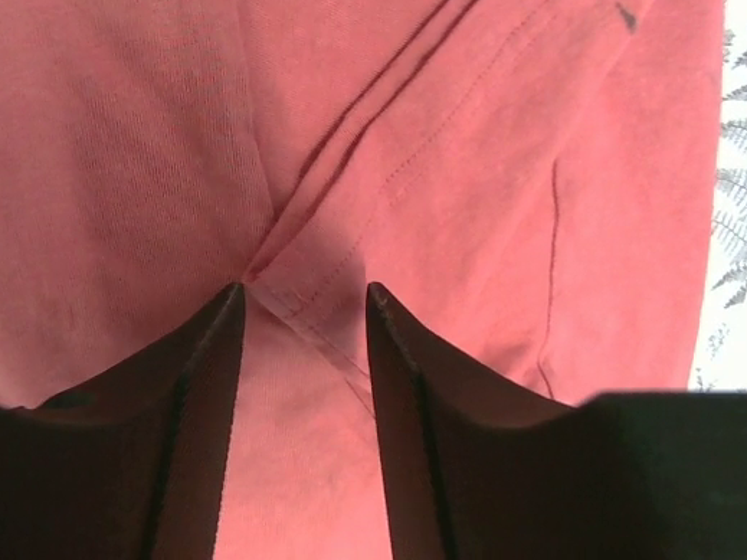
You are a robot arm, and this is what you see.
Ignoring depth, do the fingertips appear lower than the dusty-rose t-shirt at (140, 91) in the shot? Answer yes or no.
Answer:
yes
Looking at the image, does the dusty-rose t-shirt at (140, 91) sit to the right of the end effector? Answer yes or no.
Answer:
no
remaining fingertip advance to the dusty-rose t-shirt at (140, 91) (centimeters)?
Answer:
1.8
